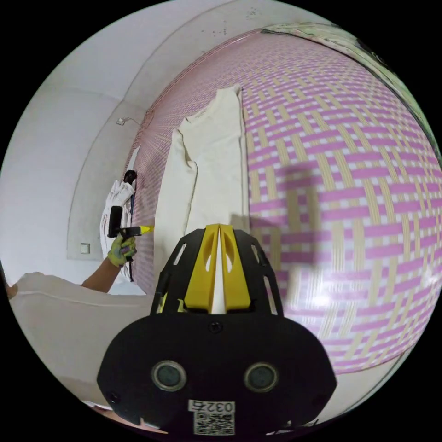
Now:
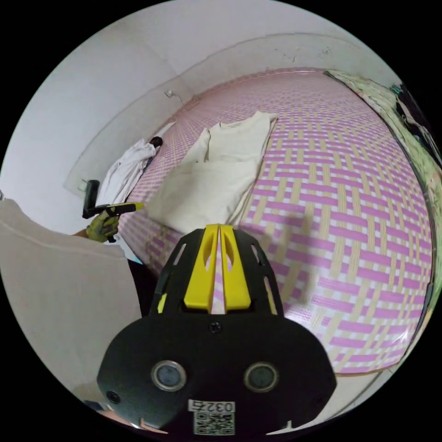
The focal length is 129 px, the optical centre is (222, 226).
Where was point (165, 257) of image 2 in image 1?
hidden
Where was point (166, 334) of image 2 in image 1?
on the gripper
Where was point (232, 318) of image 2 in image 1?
on the gripper
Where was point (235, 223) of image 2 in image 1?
hidden
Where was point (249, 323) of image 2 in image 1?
on the gripper
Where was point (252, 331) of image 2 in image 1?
on the gripper
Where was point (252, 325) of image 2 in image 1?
on the gripper
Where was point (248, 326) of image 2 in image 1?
on the gripper
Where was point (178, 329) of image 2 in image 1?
on the gripper
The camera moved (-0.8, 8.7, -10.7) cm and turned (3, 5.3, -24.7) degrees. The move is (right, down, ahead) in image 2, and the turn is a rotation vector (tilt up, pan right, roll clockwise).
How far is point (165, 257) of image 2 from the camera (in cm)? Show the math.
Match in image 1: hidden, so can't triangulate
Depth ≈ 36.3 cm
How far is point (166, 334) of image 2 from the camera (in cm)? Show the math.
Match in image 1: it moves with the camera, so can't triangulate
Depth ≈ 4.0 cm
